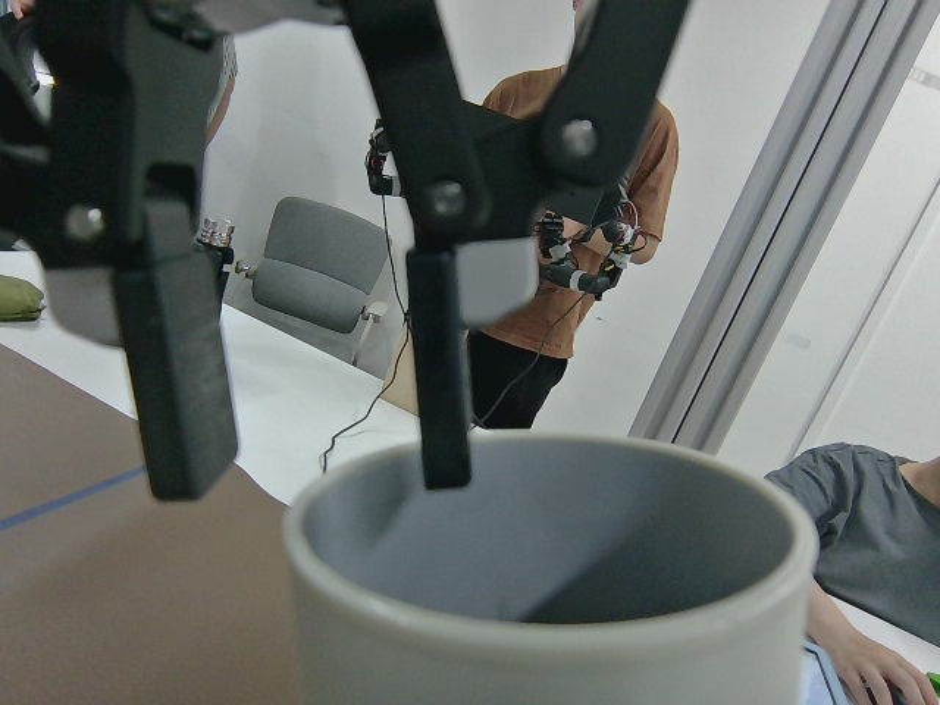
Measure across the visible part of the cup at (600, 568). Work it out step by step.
Real size ≈ 7.8 cm
Opposite edges: (293, 568), (811, 568)
Size in the image = 811 - 293 = 518 px
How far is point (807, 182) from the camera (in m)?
0.439
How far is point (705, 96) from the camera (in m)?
2.197
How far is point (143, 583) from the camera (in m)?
0.479
